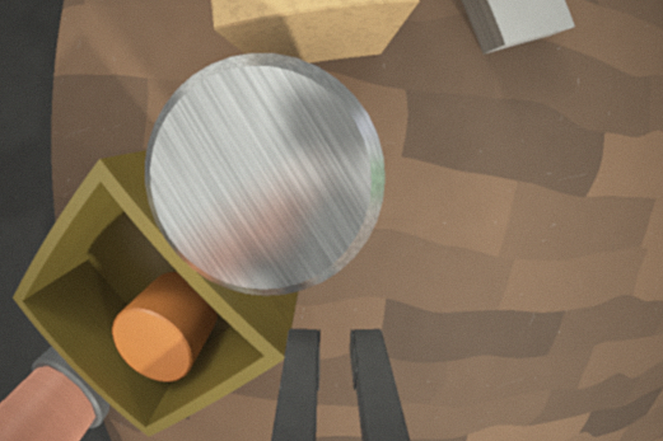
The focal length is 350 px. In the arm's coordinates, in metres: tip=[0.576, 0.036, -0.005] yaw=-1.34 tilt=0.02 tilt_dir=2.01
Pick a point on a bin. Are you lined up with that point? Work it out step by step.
Bin: at (116, 278)
Where the gripper would land: (333, 253)
Error right in the picture ≈ -0.158 m
Error up in the picture ≈ -0.027 m
Picture right, in the arm's axes = (cos(yaw), sin(yaw)) = (cos(-1.34), sin(-1.34)) = (0.229, -0.973)
Picture up, in the arm's axes = (-sin(yaw), cos(yaw)) = (0.973, 0.229)
Move = error right * picture right + error up * picture up = -0.158 * (0.229, -0.973) + (-0.027) * (0.973, 0.229) = (-0.062, 0.148) m
Target = tip + move = (0.576, 0.036) + (-0.062, 0.148) = (0.514, 0.184) m
Length of the move = sqrt((-0.062)^2 + 0.148^2) = 0.160 m
Lined up (within 0.02 m)? 0.160 >= 0.02, so no
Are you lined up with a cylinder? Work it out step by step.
Cylinder: at (164, 328)
Where the gripper would land: (333, 253)
Error right in the picture ≈ -0.090 m
Error up in the picture ≈ -0.026 m
Picture right, in the arm's axes = (cos(yaw), sin(yaw)) = (cos(-1.34), sin(-1.34)) = (0.229, -0.973)
Picture up, in the arm's axes = (-sin(yaw), cos(yaw)) = (0.973, 0.229)
Move = error right * picture right + error up * picture up = -0.090 * (0.229, -0.973) + (-0.026) * (0.973, 0.229) = (-0.046, 0.082) m
Target = tip + move = (0.576, 0.036) + (-0.046, 0.082) = (0.530, 0.118) m
Length of the move = sqrt((-0.046)^2 + 0.082^2) = 0.094 m
Lined up (within 0.02 m)? 0.094 >= 0.02, so no
